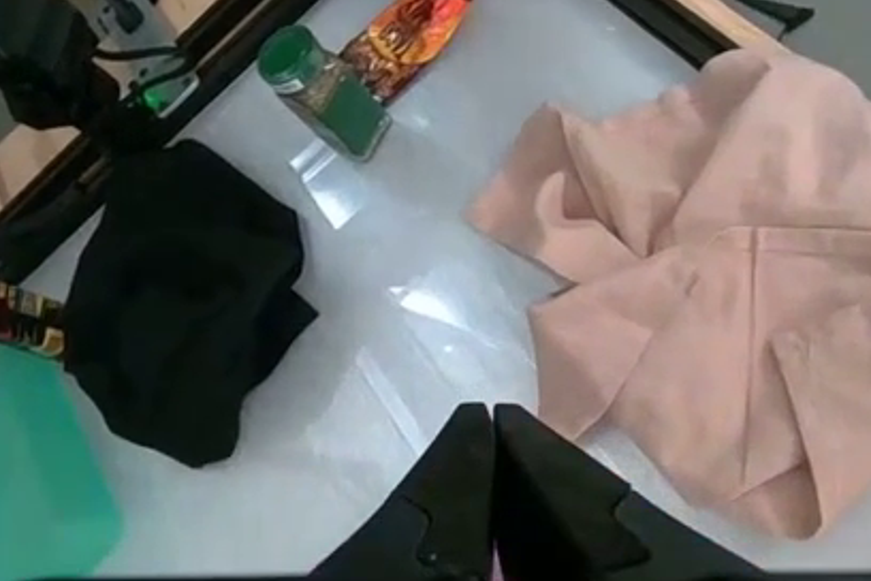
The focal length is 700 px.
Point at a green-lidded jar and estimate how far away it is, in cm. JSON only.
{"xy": [317, 84], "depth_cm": 46.2}
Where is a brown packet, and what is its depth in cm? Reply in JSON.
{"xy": [406, 35], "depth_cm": 54.6}
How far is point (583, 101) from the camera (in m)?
0.480
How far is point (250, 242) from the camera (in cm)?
47.3
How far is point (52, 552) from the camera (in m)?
0.506
